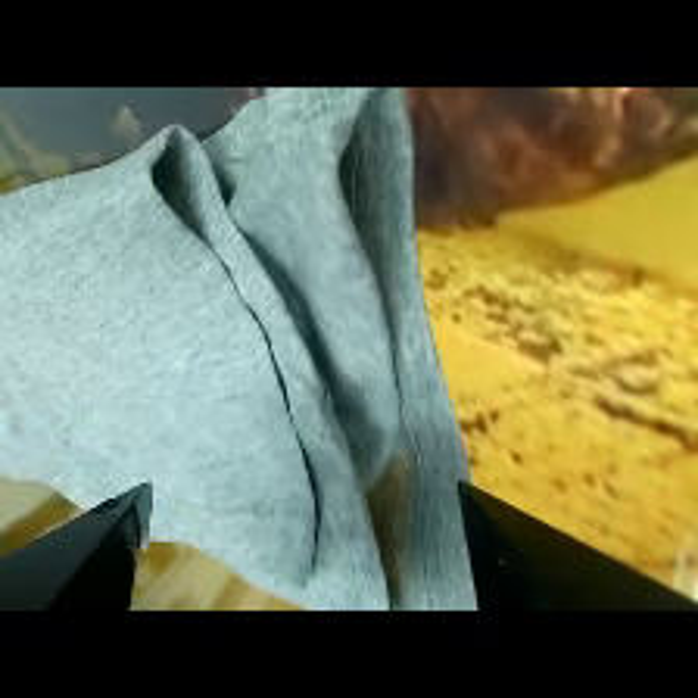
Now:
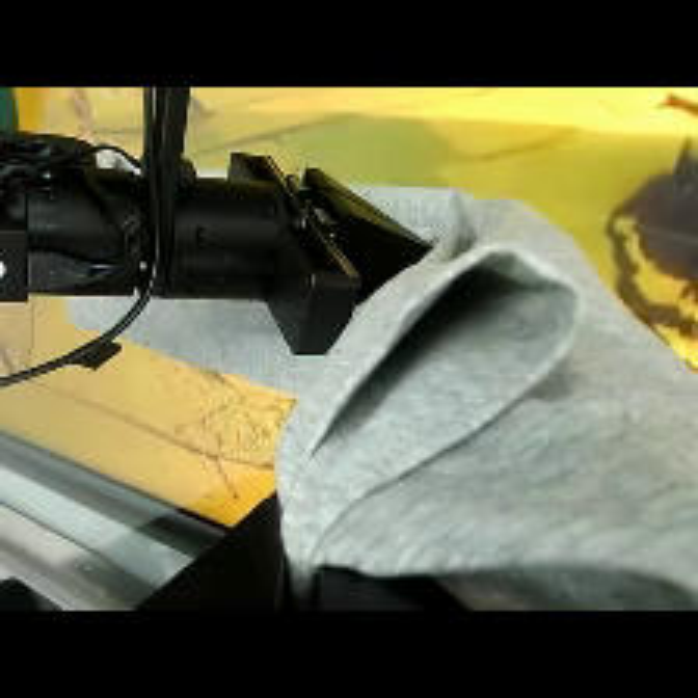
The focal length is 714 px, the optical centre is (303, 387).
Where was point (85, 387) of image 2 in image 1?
out of view
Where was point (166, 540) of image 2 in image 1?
out of view
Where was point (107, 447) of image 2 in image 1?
out of view
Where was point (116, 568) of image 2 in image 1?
out of view
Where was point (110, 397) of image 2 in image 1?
out of view
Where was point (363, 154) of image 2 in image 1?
out of view
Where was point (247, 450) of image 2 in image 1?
out of view
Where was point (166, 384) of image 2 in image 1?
out of view
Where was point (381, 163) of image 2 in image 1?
out of view
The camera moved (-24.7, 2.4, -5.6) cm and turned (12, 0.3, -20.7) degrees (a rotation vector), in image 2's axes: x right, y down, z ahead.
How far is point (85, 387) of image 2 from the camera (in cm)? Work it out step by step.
In image 1: out of view, so can't triangulate
Estimated depth ≈ 69.0 cm
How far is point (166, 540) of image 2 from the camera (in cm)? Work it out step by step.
In image 1: out of view, so can't triangulate
Estimated depth ≈ 64.1 cm
